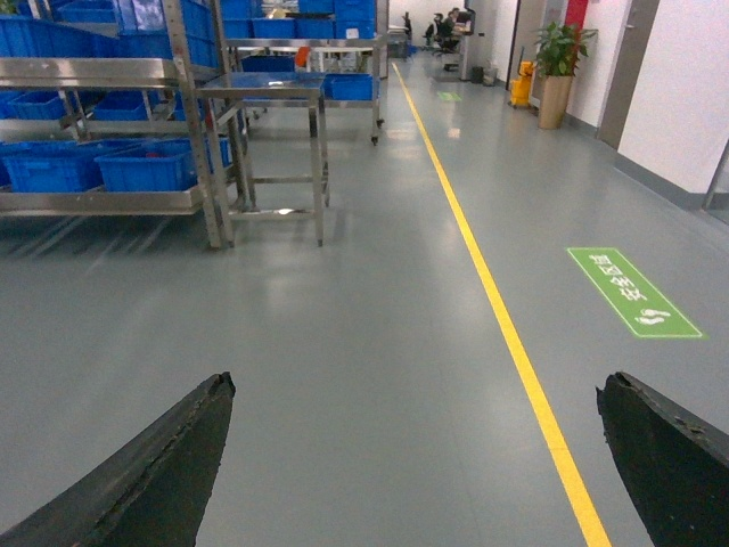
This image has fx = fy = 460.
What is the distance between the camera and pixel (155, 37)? 7.1 ft.
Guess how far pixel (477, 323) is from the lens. 6.0 ft.
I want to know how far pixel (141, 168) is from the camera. 6.6 ft.
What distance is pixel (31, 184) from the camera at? 6.8 ft.
